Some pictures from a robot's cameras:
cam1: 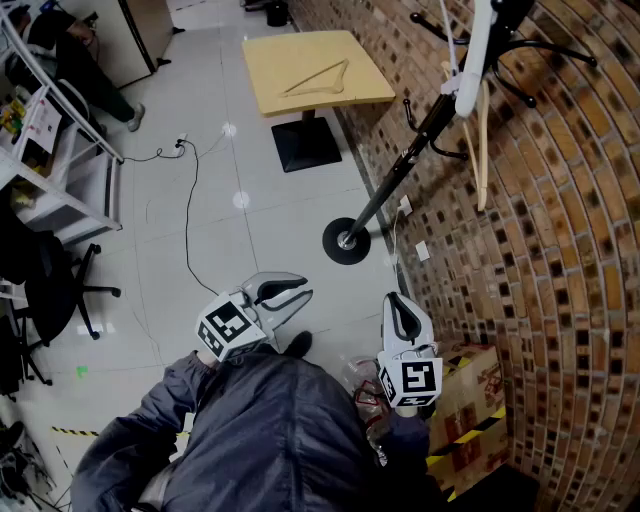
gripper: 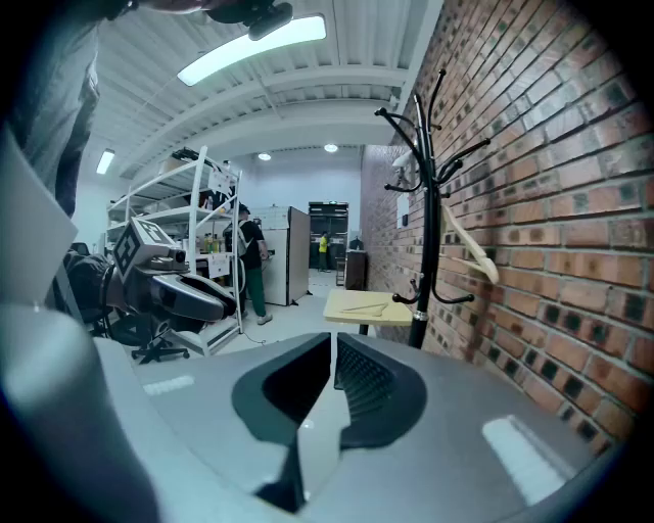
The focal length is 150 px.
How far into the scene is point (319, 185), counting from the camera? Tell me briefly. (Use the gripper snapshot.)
The depth of point (319, 185) is 5.10 meters.
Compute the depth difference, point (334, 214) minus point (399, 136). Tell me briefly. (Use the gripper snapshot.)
Depth-wise, point (334, 214) exceeds point (399, 136) by 3.89 meters.
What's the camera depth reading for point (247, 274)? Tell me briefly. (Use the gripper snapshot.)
From the lens, point (247, 274) is about 2.03 meters away.
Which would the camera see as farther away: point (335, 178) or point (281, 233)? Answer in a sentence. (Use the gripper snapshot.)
In terms of distance to the camera, between point (335, 178) and point (281, 233) the larger belongs to point (335, 178).
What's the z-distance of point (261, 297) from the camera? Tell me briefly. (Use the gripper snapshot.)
Point (261, 297) has a depth from the camera of 2.10 meters.
